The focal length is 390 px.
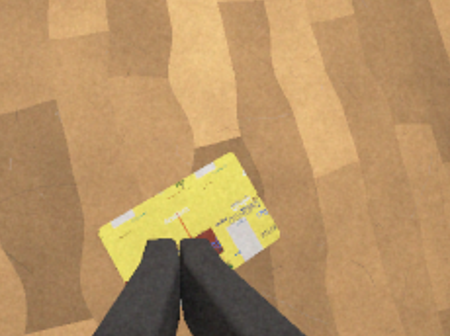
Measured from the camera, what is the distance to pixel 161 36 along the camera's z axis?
0.216 metres

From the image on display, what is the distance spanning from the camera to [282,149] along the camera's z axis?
0.235 metres

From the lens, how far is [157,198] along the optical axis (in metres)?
0.200

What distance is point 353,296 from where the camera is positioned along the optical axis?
9.35 inches

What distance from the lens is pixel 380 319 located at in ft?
0.793

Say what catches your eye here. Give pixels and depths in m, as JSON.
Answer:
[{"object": "card", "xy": [196, 211], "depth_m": 0.207}]

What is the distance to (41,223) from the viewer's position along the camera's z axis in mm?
176

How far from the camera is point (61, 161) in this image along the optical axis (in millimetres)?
183

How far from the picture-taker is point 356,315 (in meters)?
0.236
